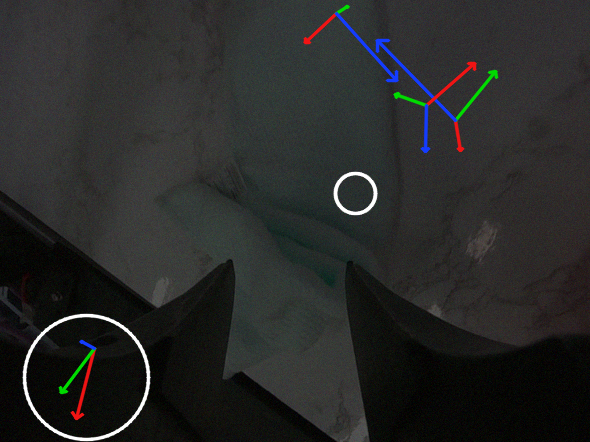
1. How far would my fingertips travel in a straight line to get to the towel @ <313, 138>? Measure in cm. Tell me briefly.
approx 15.0 cm
